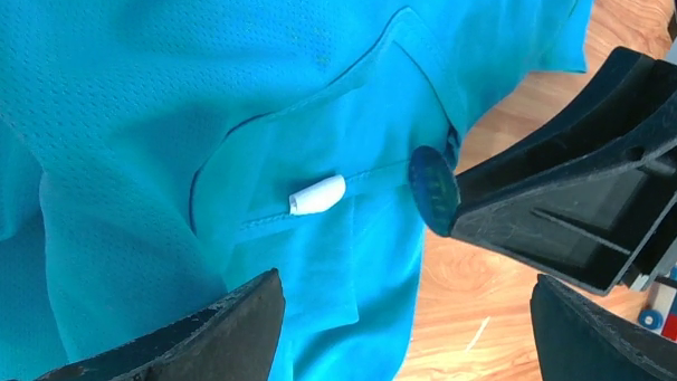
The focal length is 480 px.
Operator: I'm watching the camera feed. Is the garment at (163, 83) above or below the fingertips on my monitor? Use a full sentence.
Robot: The garment at (163, 83) appears above the fingertips in the picture.
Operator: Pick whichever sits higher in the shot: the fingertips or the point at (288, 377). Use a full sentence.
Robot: The fingertips are higher in the shot.
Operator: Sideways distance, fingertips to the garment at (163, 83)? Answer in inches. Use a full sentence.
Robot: Relative to the jaws, the side-to-side position of the garment at (163, 83) is 2.1 in to the left.
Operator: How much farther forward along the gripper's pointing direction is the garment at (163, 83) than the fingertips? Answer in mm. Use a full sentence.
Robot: Looking down the gripper's axis, the fingertips are behind the garment at (163, 83) by 9 mm.
